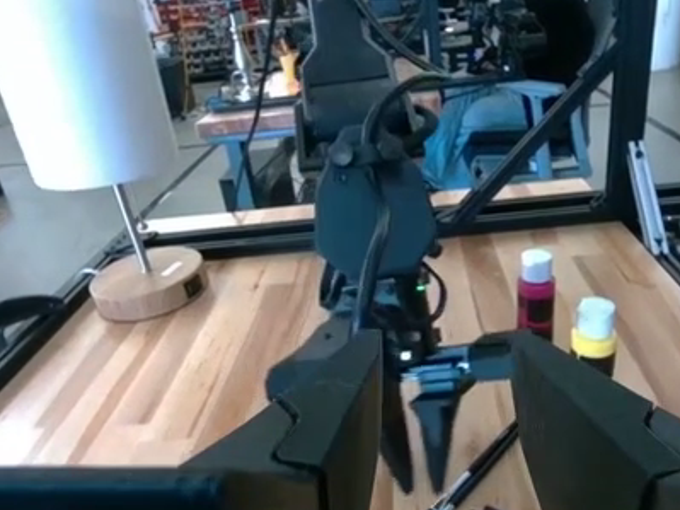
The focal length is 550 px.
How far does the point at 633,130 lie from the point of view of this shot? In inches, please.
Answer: The point at 633,130 has a depth from the camera of 26.5 inches.
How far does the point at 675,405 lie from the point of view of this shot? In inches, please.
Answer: The point at 675,405 has a depth from the camera of 16.3 inches.
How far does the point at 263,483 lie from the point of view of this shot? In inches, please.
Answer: The point at 263,483 has a depth from the camera of 1.7 inches.
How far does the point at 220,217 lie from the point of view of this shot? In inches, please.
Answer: The point at 220,217 has a depth from the camera of 36.8 inches.
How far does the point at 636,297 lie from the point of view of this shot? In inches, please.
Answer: The point at 636,297 has a depth from the camera of 22.0 inches.
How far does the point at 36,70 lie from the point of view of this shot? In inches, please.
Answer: The point at 36,70 has a depth from the camera of 22.2 inches.
